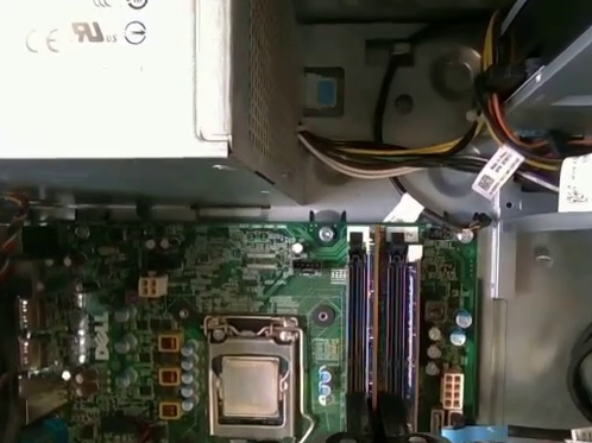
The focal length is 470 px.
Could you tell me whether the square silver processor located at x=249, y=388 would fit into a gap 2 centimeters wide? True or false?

false

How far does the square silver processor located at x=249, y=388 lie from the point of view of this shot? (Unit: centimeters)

24.9 centimeters

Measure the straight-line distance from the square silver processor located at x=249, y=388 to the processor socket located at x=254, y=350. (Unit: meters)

0.021 meters

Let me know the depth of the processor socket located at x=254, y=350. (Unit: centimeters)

24.8 centimeters

